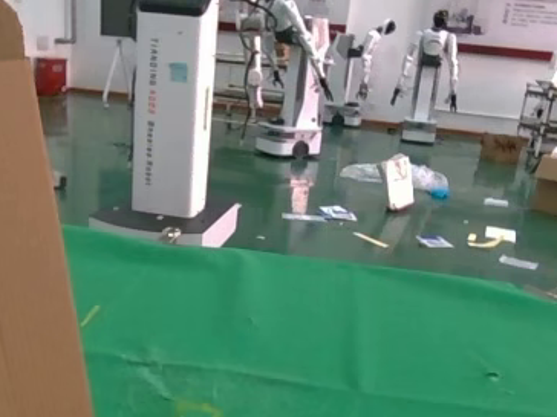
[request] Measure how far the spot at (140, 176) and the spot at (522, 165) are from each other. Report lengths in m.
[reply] 4.13 meters.
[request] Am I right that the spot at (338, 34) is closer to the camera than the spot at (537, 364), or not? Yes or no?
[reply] No.
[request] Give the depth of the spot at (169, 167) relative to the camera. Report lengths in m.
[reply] 2.60 meters.
